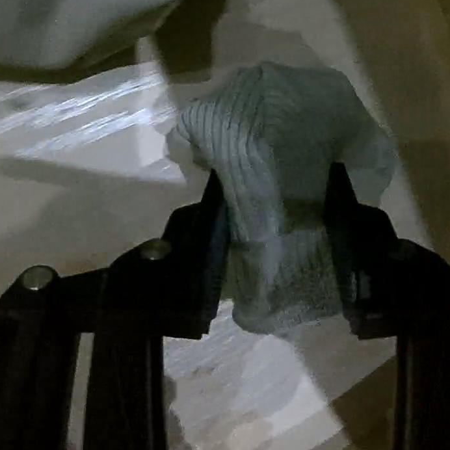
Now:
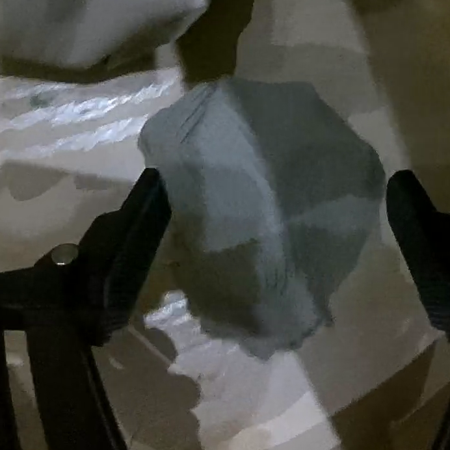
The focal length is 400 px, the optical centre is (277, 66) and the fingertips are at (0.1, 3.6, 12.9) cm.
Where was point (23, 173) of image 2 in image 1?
[9, 174]
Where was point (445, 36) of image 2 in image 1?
[422, 14]
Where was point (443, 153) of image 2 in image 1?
[429, 132]
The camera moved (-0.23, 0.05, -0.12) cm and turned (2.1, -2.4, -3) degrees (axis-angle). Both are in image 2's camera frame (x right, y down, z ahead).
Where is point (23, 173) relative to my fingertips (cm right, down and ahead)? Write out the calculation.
Same point in image 1: (9, 174)
Lens distortion: too large to triangulate
Depth by eye ≈ 13.9 cm
Right of the camera ≈ -10.6 cm
Down from the camera ≈ 4.5 cm
Offset = (right, down, depth) − fingertips = (-10.6, 4.5, 13.9) − (0.1, 3.6, 12.9) = (-10.7, 0.9, 1.0) cm
If I closed now, would that point be between the fingertips? no
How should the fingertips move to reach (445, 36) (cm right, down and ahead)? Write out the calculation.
Same point in image 1: (422, 14)
Lens distortion: too large to triangulate
Depth by eye ≈ 24.1 cm
Right of the camera ≈ 10.8 cm
Down from the camera ≈ -1.9 cm
Offset = (right, down, depth) − fingertips = (10.8, -1.9, 24.1) − (0.1, 3.6, 12.9) = (10.7, -5.5, 11.2) cm
If I closed now, would that point be between the fingertips? no
